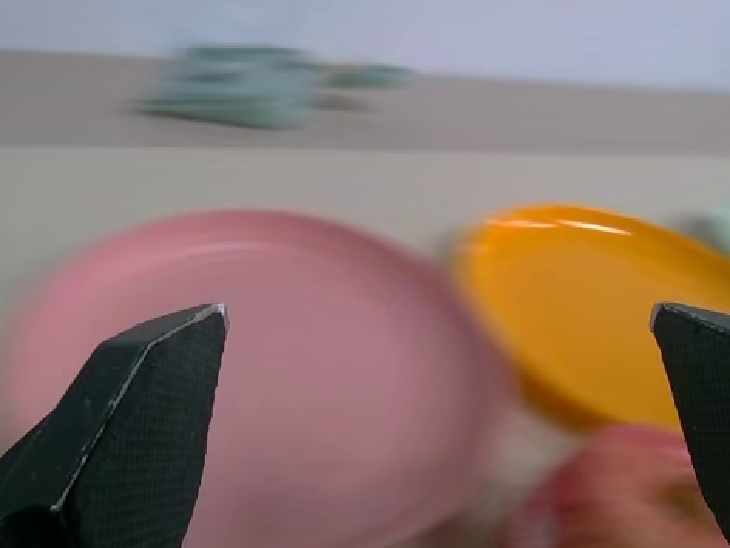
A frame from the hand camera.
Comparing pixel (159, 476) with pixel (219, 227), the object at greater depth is pixel (219, 227).
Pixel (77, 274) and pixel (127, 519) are 0.220 meters apart.
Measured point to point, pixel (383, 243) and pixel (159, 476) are 0.249 meters apart.
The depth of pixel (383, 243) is 0.319 meters.
